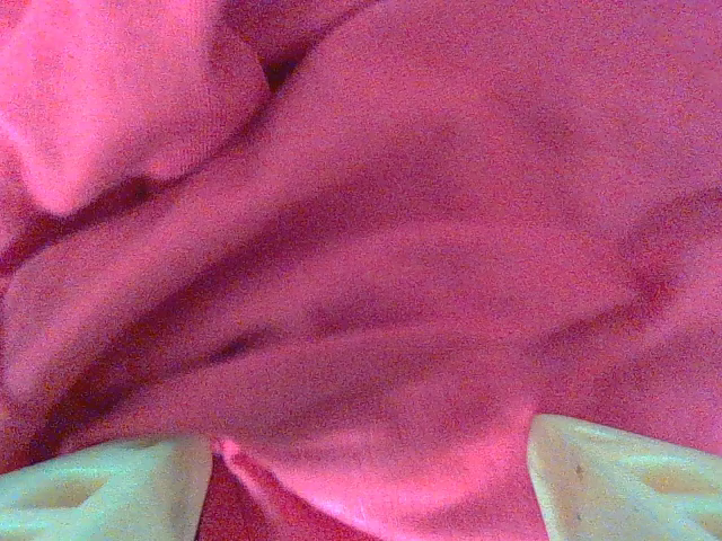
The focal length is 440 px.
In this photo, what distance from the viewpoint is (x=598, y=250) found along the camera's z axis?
0.095m

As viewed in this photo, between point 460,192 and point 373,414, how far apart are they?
4.7 cm

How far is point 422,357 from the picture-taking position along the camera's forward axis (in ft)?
0.278

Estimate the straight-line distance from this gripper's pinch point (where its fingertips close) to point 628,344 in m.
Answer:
0.059

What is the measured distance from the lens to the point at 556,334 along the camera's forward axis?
9.2 cm

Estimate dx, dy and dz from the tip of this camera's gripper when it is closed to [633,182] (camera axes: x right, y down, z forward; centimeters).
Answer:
(5.7, -5.5, 0.1)

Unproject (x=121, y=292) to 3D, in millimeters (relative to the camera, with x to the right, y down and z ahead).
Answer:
(-41, 4, 74)

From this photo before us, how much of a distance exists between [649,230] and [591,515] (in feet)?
0.197

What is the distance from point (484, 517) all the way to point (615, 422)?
0.111 feet

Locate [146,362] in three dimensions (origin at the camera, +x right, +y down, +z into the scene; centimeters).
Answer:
(-4.0, 1.7, 7.9)

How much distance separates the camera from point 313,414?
0.081 m

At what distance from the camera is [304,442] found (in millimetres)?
82

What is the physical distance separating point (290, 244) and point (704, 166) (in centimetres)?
8.9

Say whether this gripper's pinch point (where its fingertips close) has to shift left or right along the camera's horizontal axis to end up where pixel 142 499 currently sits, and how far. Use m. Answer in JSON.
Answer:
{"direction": "left", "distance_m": 0.036}

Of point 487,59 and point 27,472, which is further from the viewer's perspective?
point 487,59

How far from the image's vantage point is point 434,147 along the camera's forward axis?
0.088m

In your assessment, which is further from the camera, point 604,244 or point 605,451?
point 604,244

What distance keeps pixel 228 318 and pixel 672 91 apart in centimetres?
10.1

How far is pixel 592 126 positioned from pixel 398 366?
0.066 meters

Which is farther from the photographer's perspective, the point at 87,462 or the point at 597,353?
the point at 597,353

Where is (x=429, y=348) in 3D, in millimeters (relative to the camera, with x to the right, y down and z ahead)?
(13, 15, 85)

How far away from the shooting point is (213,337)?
0.080 m

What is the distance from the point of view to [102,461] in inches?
2.84

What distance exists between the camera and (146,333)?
7.9 cm
